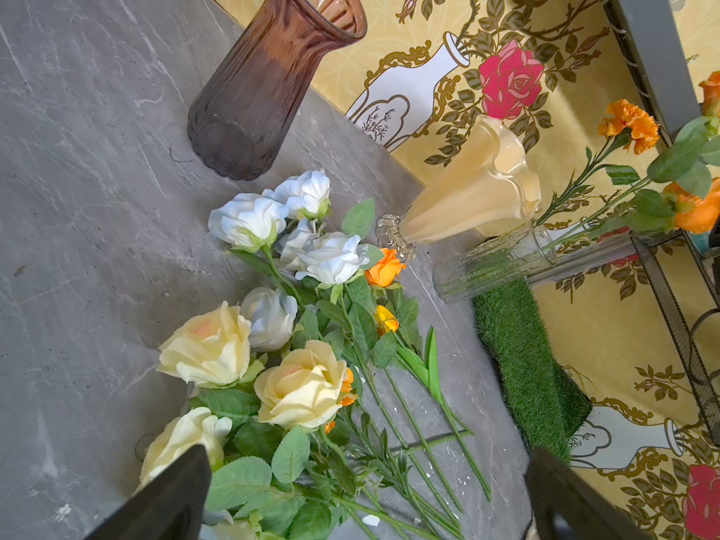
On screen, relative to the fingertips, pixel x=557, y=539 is lower.
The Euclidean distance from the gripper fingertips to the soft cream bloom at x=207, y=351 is 18.2 centimeters.
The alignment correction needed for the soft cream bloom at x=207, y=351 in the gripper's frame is 11.4 centimeters left and 6.2 centimeters down.
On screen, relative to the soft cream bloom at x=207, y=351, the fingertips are lower.
